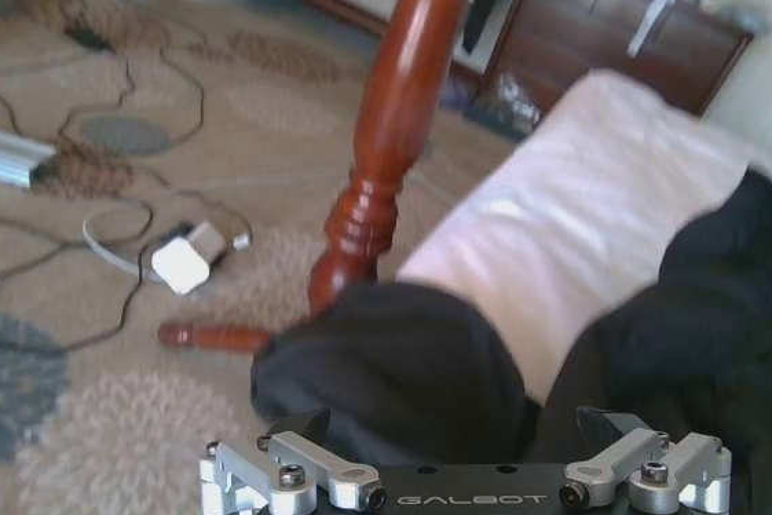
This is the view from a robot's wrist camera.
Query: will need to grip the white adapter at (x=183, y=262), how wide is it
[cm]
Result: 10.7 centimeters
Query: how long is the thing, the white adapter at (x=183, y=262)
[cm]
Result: 17.3 centimeters
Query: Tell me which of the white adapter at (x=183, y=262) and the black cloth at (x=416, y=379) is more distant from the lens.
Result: the white adapter
